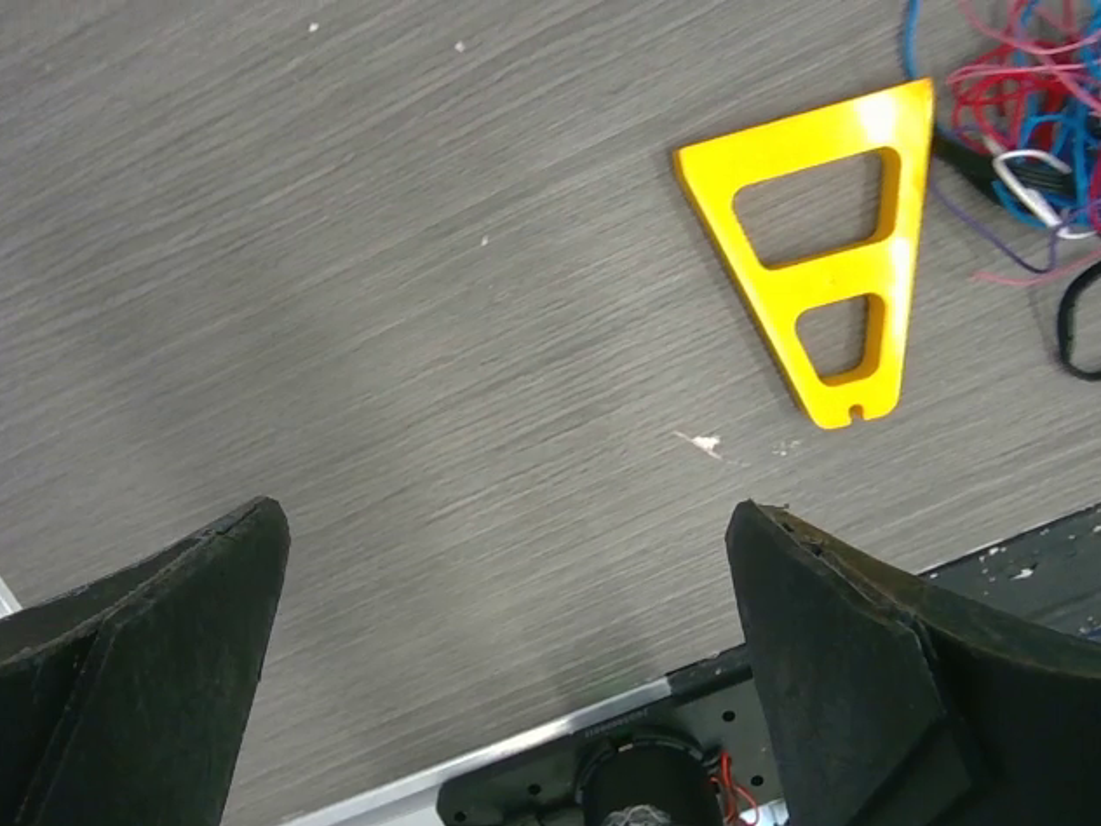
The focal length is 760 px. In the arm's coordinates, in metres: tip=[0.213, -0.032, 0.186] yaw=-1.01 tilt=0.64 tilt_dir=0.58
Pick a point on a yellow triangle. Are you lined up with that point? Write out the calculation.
Yellow triangle: pixel (878, 122)
Spot straight below the gripper: (528, 369)
Offset right in the image ~ 0.131 m
Offset up in the image ~ 0.096 m
Image right, in the arm's axes = (cos(yaw), sin(yaw)) = (cos(-1.01), sin(-1.01)) = (0.532, -0.847)
Image up, in the arm's axes = (-sin(yaw), cos(yaw)) = (0.847, 0.532)
Move = offset right * image right + offset up * image up = 0.131 * (0.532, -0.847) + 0.096 * (0.847, 0.532) = (0.151, -0.060) m
Target = tip + move = (0.213, -0.032) + (0.151, -0.060) = (0.364, -0.092) m
Length of the move = sqrt(0.151**2 + (-0.060)**2) = 0.162 m
Lined up (within 0.02 m)? 0.162 >= 0.02, so no
